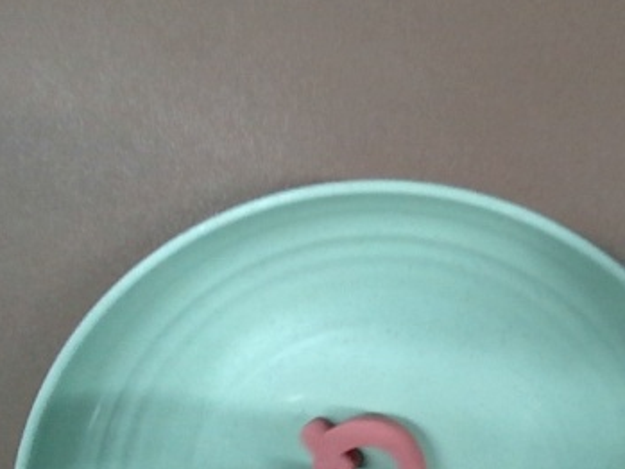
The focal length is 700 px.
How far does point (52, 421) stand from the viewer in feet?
0.628

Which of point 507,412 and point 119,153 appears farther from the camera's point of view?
point 119,153

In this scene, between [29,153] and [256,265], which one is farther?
[29,153]

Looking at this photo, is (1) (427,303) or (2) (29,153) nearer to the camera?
(1) (427,303)

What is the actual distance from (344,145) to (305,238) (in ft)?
0.106

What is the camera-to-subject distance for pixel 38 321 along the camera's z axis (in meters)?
0.216

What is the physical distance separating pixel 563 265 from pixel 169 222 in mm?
113

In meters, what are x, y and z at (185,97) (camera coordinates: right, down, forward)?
(-0.036, -0.039, 0.210)

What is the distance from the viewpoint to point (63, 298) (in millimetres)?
215

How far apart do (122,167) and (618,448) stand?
0.165 m

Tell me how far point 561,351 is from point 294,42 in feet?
0.381

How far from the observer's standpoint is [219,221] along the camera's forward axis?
0.596 ft

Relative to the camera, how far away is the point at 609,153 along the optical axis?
0.194 metres

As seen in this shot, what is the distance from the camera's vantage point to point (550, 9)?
196mm

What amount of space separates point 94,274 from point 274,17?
9.2 centimetres

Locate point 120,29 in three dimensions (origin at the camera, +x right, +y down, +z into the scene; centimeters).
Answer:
(-5.4, -5.8, 21.3)

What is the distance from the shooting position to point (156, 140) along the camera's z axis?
0.211 meters

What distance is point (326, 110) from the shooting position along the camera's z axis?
205mm

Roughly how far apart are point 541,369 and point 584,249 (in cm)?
4.1

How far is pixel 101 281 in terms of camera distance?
21.4 cm

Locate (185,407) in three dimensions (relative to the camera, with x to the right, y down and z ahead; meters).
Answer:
(-0.036, 0.050, 0.203)
